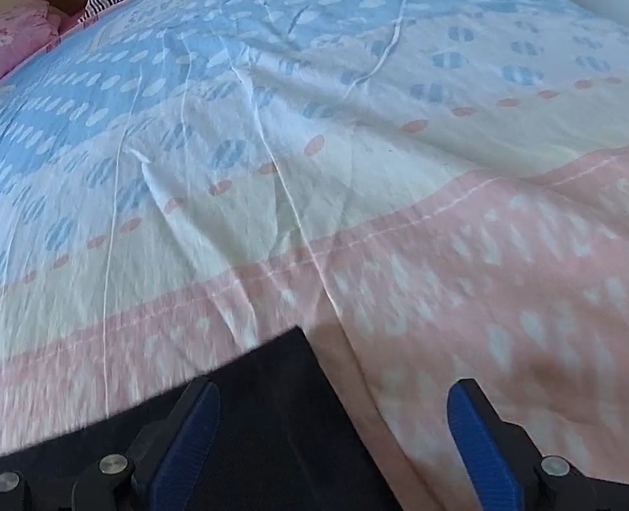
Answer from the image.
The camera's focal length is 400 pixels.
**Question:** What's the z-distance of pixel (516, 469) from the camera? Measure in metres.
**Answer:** 0.066

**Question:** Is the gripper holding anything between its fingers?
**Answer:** No, there is nothing held between its fingers.

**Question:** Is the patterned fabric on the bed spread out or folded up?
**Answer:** Spread out, with some wrinkles

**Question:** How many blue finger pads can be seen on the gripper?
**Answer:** Two

